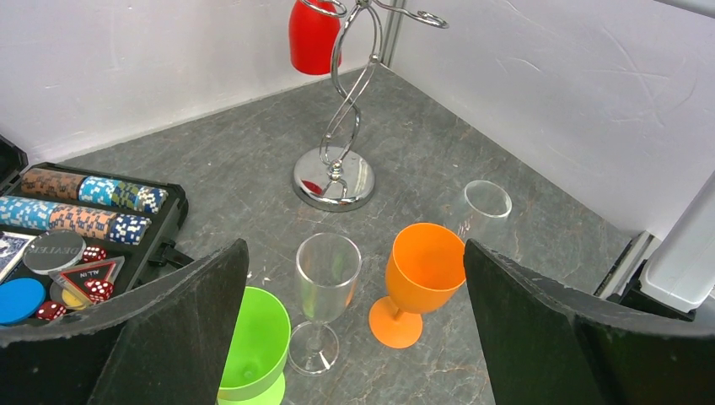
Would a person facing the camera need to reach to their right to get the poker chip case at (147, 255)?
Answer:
yes
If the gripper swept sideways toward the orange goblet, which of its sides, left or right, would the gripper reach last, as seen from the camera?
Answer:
right
